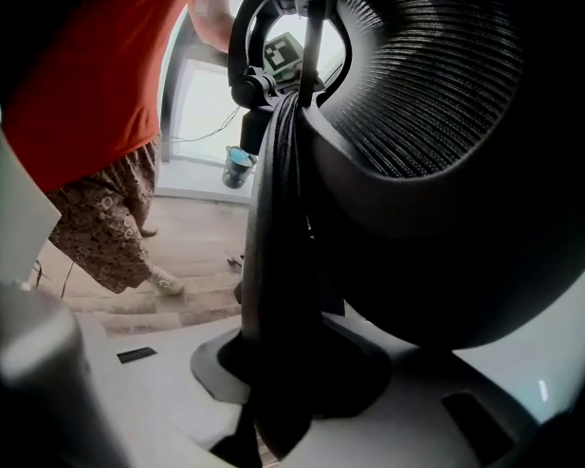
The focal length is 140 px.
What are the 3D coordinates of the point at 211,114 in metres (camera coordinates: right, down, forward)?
(-0.615, -0.909, 0.817)

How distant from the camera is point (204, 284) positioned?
2.605ft

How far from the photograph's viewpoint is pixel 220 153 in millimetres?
1086

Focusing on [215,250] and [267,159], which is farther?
[215,250]

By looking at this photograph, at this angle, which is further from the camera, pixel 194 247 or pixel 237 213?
pixel 237 213

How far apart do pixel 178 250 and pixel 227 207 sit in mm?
513

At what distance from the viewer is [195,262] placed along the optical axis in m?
0.821

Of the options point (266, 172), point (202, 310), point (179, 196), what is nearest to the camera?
point (266, 172)

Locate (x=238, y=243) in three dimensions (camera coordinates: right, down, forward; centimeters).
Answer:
(-41.3, 6.9, 105.7)

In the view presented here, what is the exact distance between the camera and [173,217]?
844 millimetres

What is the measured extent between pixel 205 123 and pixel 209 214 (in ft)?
2.390

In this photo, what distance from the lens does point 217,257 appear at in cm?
91.9

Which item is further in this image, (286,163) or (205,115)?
(205,115)

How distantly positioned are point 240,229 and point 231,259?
0.845ft

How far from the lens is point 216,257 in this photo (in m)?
0.915

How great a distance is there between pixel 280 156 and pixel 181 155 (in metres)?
1.378

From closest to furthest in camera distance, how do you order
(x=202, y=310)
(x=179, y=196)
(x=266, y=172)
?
(x=266, y=172) → (x=202, y=310) → (x=179, y=196)

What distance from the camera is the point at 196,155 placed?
101.3 cm

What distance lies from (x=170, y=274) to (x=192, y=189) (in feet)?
2.020

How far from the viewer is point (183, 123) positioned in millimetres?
773

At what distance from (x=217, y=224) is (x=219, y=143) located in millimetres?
692

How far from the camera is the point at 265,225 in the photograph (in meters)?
0.078

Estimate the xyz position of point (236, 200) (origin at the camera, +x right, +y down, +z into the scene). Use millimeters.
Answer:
(-482, -290, 1176)
